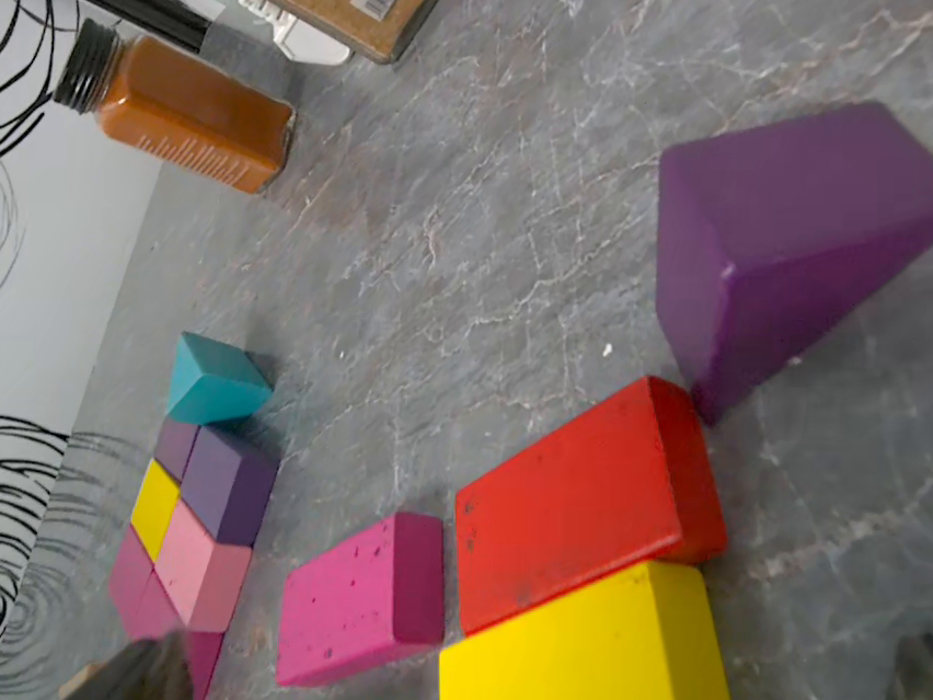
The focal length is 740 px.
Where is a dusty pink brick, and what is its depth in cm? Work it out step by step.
Location: (368, 591)
Edges: (340, 543), (379, 664)
Apparent size = sqrt((379 - 340)**2 + (664 - 543)**2) = 127 px
Physical size ~ 3.2 cm
Depth = focal length * physical size / apparent size = 740 * 3.2 / 127 = 18.6 cm
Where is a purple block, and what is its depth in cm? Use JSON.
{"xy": [229, 477], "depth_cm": 27.9}
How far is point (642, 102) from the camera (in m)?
0.185
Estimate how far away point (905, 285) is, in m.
0.120
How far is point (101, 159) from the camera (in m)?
0.731
